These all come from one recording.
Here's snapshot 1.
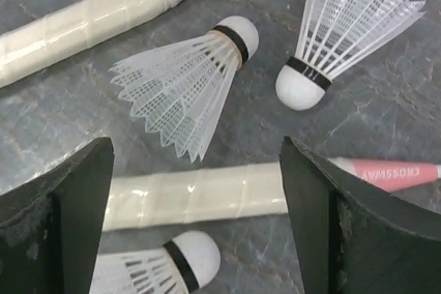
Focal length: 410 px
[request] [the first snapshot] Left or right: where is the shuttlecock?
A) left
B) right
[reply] B)
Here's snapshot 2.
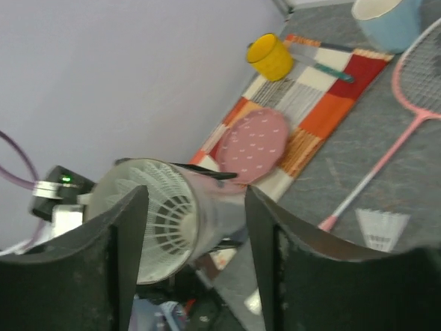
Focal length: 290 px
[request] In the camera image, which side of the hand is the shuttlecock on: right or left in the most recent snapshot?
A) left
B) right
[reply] B)
